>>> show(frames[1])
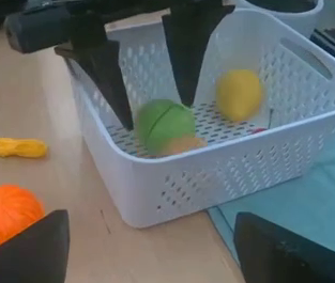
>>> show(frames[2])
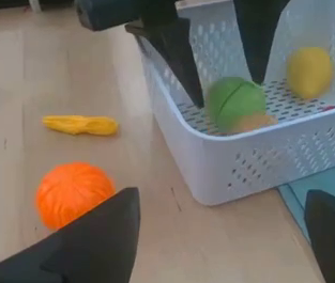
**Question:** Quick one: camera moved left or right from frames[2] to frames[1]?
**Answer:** right

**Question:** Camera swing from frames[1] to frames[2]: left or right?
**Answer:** left

